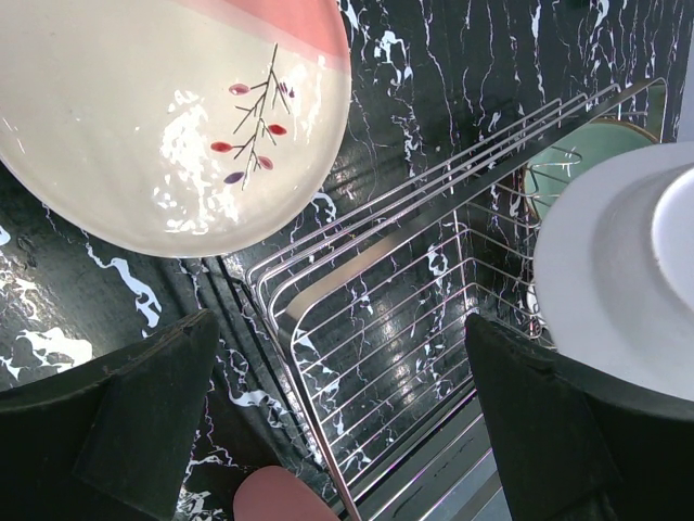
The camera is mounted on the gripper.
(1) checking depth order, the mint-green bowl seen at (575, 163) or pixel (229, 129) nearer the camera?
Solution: Pixel (229, 129)
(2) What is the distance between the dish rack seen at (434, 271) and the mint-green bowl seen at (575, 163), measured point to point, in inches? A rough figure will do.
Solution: Around 7 in
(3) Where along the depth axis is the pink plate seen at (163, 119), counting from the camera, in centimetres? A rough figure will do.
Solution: Around 24 cm
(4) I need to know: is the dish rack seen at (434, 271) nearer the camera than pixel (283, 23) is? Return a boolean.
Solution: False
